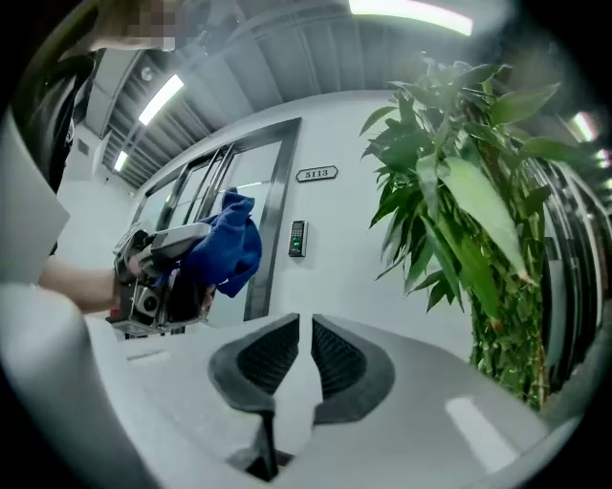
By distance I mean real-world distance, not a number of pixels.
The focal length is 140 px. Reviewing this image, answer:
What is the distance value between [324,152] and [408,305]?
102.1 cm

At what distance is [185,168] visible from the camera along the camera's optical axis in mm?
1577

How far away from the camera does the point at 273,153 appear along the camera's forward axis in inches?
44.83

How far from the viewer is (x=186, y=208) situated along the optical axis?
1288mm

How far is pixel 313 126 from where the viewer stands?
3.447 feet

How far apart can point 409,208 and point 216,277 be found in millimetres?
410

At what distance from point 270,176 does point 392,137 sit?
0.925 meters

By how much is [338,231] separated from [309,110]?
4.752 ft

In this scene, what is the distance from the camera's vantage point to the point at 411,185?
0.345 m

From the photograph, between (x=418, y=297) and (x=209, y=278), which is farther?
(x=418, y=297)

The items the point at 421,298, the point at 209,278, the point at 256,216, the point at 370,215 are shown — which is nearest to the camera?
the point at 209,278

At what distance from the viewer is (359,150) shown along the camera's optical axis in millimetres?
828

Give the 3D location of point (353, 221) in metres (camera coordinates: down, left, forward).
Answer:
(-0.114, -0.230, 0.685)

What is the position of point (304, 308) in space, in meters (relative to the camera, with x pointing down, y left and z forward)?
(0.287, 0.008, 0.616)

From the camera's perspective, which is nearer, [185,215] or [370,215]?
[370,215]

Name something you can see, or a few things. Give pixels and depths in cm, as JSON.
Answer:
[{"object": "cloth", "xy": [226, 244], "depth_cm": 13.3}, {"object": "small number plate", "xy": [316, 174], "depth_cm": 84.5}]

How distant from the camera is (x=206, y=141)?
1750 millimetres

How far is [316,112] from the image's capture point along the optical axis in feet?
3.743
